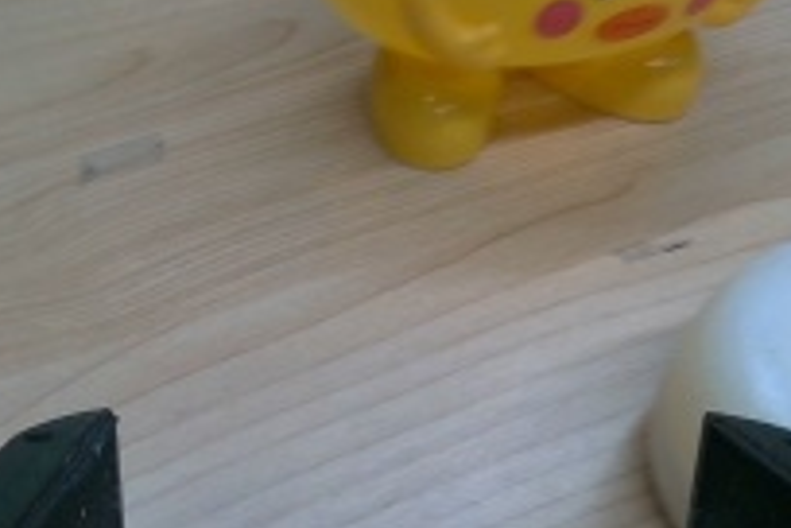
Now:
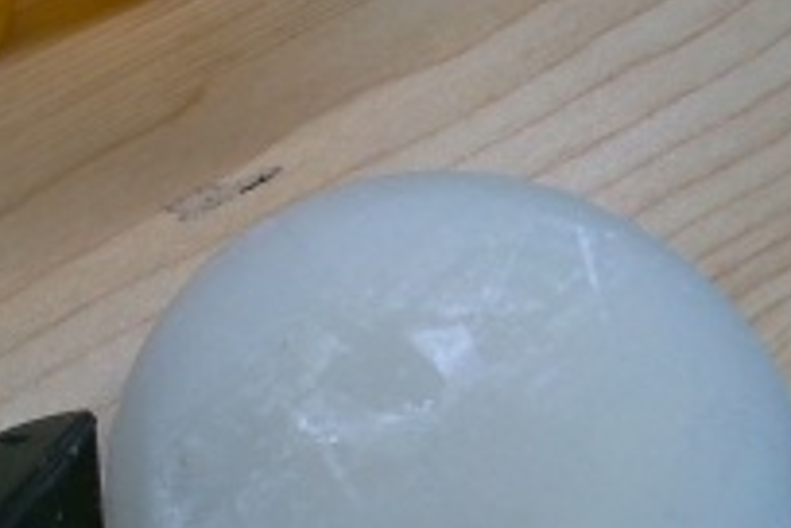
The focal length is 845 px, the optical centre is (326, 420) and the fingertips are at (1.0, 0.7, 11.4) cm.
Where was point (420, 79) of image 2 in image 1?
[783, 203]
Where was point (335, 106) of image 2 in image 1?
[726, 209]
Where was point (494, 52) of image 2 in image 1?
out of view
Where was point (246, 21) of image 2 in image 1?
[658, 146]
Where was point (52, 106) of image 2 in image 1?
[528, 177]
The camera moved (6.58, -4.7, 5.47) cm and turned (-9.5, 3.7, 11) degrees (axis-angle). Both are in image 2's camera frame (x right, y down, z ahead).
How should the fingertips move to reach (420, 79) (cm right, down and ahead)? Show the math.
In image 1: (783, 203)
Lens distortion: small
Corrected for the turn = (783, 203) rotated by (9.5, -3.7, -11) degrees = (678, -28)
Shift in x = 678 − 420 = 258 px
Pixels from centre = 678 − 326 = 352 px
Depth = (focal length × move right − pixels from centre × move ahead) ÷ shift = (845 × 6.58 − 352 × 5.47) ÷ 258 = (5560.1 − 1925.44) ÷ 258 = 3634.66 ÷ 258 = 14.1 cm
Right of the camera = (x − centre x) × depth ÷ focal length = (420 − 326) × 14.1 ÷ 845 = 1.6 cm
Down from the camera = (y − centre y) × depth ÷ focal length = (79 − 420) × 14.1 ÷ 845 = -5.7 cm
From the fingertips = (right, down, depth) − fingertips = (1.6, -5.7, 14.1) − (1.0, 0.7, 11.4) = (0.6, -6.4, 2.7) cm
Between the fingers? no
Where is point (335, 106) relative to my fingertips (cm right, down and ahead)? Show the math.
In image 1: (726, 209)
Lens distortion: small
Corrected for the turn = (726, 209) rotated by (9.5, -3.7, -11) degrees = (622, -11)
Shift in x = 622 − 335 = 287 px
Pixels from centre = 622 − 326 = 296 px
Depth = (focal length × move right − pixels from centre × move ahead) ÷ shift = (845 × 6.58 − 296 × 5.47) ÷ 287 = (5560.1 − 1619.12) ÷ 287 = 3940.98 ÷ 287 = 13.7 cm
Right of the camera = (x − centre x) × depth ÷ focal length = (335 − 326) × 13.7 ÷ 845 = 0.1 cm
Down from the camera = (y − centre y) × depth ÷ focal length = (106 − 420) × 13.7 ÷ 845 = -5.1 cm
From the fingertips = (right, down, depth) − fingertips = (0.1, -5.1, 13.7) − (1.0, 0.7, 11.4) = (-0.9, -5.8, 2.3) cm
Between the fingers? no
